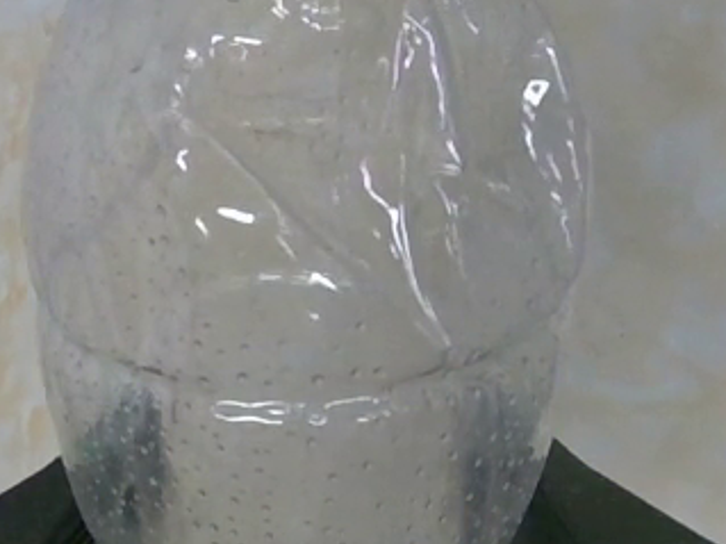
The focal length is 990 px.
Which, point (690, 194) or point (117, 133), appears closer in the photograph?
point (117, 133)

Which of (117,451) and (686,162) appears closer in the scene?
(117,451)

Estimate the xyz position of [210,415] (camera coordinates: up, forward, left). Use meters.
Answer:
(-0.011, 0.077, 0.012)

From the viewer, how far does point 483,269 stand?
8.1 cm

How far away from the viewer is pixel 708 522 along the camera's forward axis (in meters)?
0.217

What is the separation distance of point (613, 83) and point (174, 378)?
0.607 feet

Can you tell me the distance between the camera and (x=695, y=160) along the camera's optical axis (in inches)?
8.99

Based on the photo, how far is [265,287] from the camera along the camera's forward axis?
0.076m

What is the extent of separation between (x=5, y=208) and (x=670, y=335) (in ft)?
0.659

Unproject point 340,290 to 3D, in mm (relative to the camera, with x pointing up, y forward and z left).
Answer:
(-1, 77, 2)

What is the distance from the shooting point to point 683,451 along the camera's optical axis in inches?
8.70

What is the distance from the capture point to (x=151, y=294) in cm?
7.7

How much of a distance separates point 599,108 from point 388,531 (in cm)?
17.6

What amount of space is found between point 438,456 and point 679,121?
0.561 feet

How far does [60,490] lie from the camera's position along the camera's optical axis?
0.099 metres

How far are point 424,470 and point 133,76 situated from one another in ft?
0.130

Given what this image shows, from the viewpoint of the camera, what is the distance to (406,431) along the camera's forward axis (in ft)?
0.262

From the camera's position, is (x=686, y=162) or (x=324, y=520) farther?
(x=686, y=162)

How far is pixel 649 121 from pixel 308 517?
0.584ft

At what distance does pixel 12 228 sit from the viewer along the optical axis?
0.989 ft

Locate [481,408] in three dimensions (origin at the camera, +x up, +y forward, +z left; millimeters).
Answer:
(-12, 84, -10)
